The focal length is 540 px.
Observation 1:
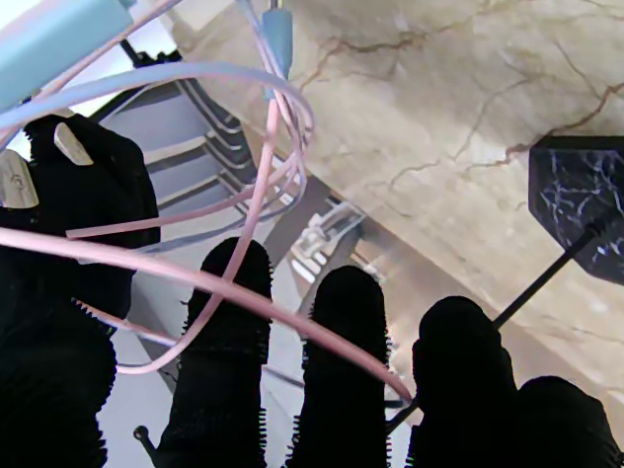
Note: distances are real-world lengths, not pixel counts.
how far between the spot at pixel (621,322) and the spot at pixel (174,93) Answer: That's roughly 0.78 m.
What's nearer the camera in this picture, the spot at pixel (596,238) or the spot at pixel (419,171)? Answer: I'd say the spot at pixel (596,238).
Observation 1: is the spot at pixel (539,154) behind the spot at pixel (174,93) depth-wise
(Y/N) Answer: N
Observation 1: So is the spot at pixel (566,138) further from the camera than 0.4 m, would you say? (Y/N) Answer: N
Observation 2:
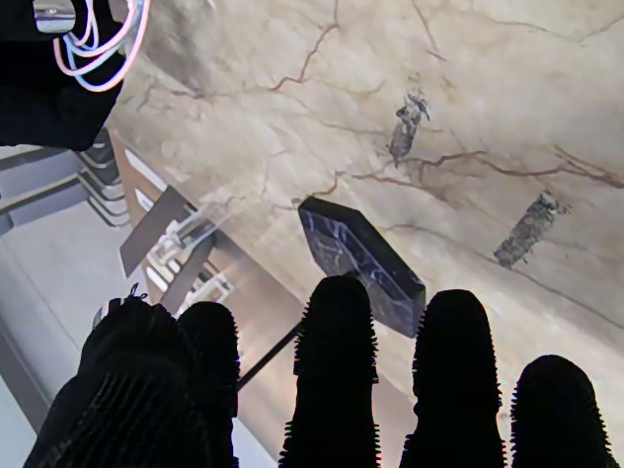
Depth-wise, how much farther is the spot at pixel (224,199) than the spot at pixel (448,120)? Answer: Something like 0.34 m.
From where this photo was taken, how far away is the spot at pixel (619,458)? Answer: I'd estimate 0.23 m.
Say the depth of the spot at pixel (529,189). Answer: Approximately 0.16 m.
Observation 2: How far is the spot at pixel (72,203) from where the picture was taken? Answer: Roughly 0.81 m.
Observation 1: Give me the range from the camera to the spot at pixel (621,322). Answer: It's 0.33 m away.
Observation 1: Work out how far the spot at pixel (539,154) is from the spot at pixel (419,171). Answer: Estimated: 0.17 m.
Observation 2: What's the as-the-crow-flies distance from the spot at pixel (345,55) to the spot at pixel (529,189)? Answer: About 0.08 m, straight-line.
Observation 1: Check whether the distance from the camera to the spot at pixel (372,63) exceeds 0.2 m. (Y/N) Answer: Y
